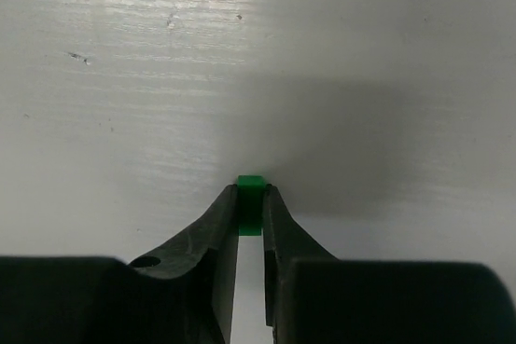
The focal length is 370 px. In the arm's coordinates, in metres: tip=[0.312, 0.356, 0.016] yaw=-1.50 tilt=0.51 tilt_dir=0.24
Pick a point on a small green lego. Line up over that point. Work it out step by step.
Small green lego: at (250, 203)
Where the gripper would land: (251, 195)
Gap right in the image: about 0.001 m
Gap up in the image: about 0.000 m
Image right, in the arm's axes = (cos(yaw), sin(yaw)) = (cos(-1.50), sin(-1.50)) = (0.071, -0.997)
Image up, in the arm's axes = (-sin(yaw), cos(yaw)) = (0.997, 0.071)
Move = gap right * image right + gap up * image up = 0.001 * (0.071, -0.997) + 0.000 * (0.997, 0.071) = (0.000, -0.001) m
Target = tip + move = (0.312, 0.356) + (0.000, -0.001) = (0.312, 0.355) m
Distance to move = sqrt(0.000^2 + (-0.001)^2) = 0.001 m
Lined up already (within 0.02 m)? 0.001 < 0.02, so yes
